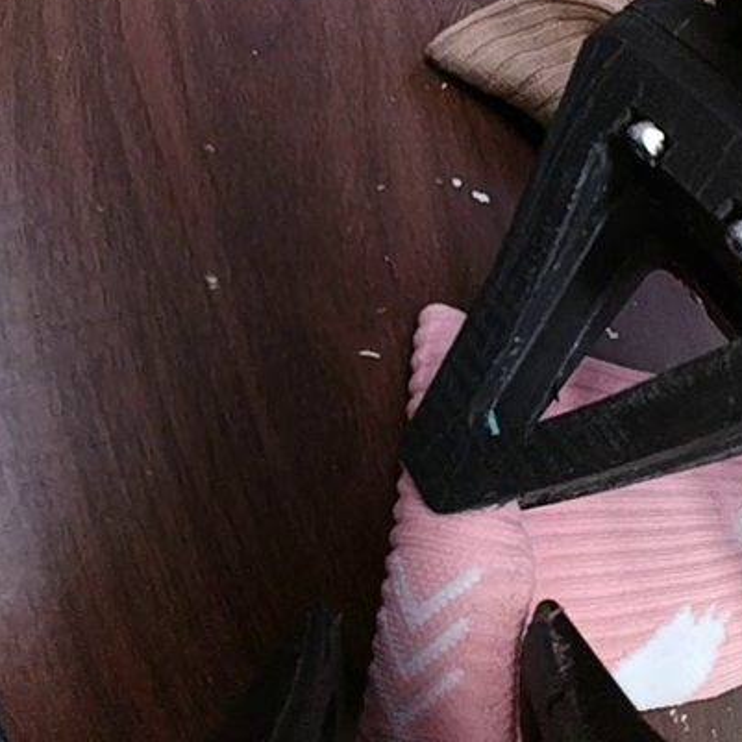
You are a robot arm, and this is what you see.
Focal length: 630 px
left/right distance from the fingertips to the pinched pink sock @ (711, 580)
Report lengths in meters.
right: 0.065
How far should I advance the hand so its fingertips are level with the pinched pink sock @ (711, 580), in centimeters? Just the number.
2.5
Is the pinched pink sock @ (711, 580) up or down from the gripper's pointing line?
down
